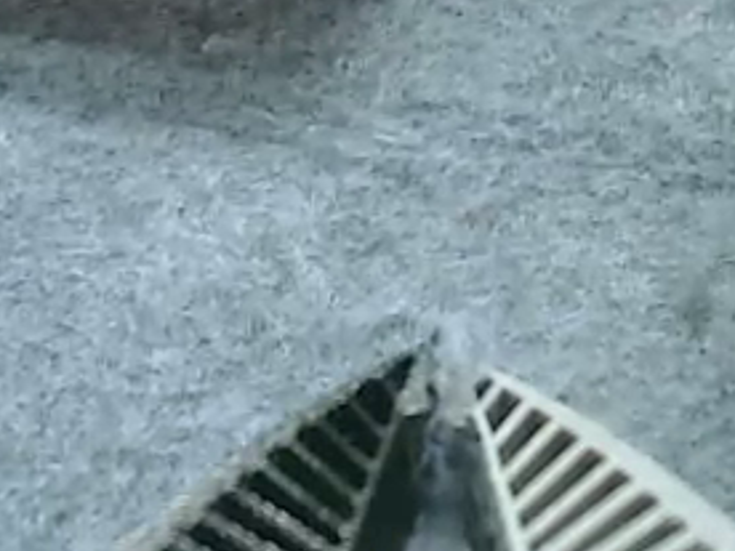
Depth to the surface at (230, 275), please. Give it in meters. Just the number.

0.212

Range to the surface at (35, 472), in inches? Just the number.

8.0

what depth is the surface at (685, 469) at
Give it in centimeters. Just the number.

17.8

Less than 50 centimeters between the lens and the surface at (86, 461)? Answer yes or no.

Yes.

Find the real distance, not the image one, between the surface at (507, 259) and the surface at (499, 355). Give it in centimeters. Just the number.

1.7

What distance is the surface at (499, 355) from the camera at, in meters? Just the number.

0.193

